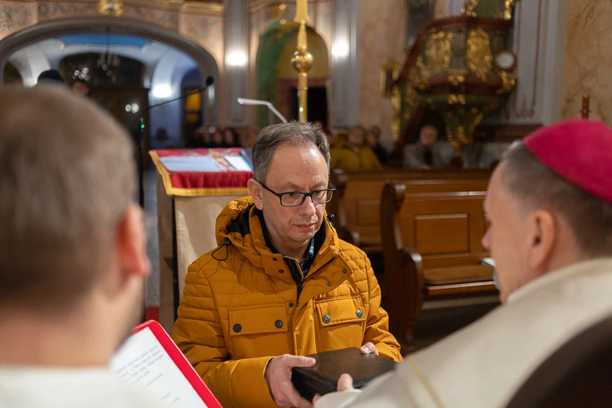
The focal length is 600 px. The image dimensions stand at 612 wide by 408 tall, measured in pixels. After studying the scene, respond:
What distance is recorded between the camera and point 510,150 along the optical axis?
3.15 ft

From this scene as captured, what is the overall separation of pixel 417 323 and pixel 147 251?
11.5ft

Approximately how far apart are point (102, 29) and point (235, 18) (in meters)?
3.29

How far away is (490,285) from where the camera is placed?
4336 mm

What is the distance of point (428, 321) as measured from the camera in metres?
5.26

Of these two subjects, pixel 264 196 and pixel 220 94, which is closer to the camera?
pixel 264 196

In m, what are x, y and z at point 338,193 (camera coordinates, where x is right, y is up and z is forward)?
(0.27, 0.09, 4.93)

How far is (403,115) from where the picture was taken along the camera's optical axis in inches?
397

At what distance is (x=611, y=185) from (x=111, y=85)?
20936 millimetres

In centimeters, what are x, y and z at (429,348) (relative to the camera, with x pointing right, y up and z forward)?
(18, -21, 85)

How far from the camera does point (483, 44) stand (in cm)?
760

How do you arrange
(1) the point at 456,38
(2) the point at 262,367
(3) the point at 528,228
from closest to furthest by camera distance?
(3) the point at 528,228, (2) the point at 262,367, (1) the point at 456,38

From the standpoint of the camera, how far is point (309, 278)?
182 centimetres

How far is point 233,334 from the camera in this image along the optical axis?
1.76 m

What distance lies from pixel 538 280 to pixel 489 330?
110mm

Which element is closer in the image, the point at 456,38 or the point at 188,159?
the point at 188,159

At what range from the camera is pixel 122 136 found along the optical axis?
0.61m

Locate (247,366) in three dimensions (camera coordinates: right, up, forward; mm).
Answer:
(-156, -433, 1604)

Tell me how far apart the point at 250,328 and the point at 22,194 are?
1.28 meters

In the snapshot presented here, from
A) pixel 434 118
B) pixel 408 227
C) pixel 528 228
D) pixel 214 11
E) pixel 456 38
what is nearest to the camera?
pixel 528 228

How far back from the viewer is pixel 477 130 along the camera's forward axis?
331 inches

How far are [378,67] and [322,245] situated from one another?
9981 millimetres

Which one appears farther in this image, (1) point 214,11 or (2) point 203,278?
(1) point 214,11
